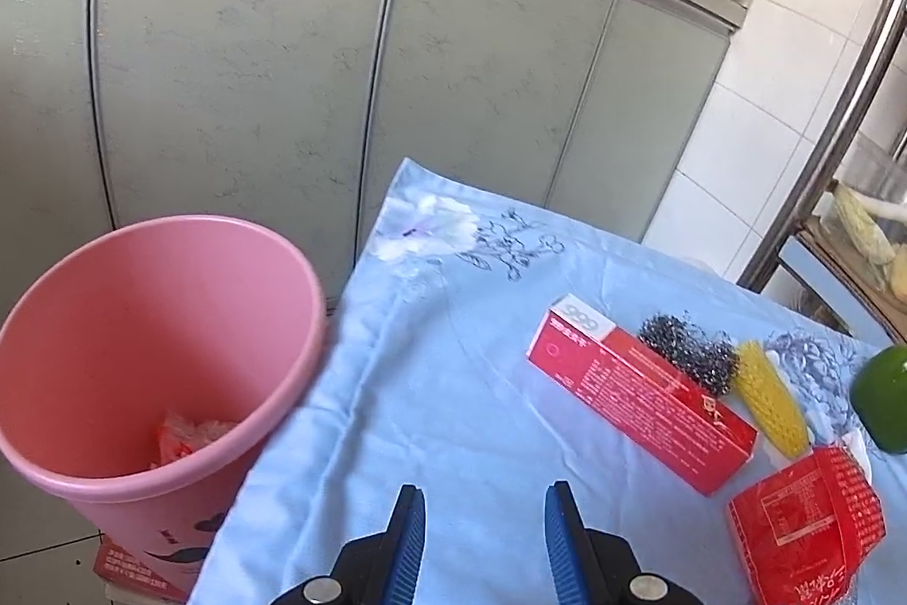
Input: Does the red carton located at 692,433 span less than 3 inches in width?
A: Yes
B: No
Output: A
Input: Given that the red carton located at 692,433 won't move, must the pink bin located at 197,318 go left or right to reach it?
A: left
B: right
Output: B
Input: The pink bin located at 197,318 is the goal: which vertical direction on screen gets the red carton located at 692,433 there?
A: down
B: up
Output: B
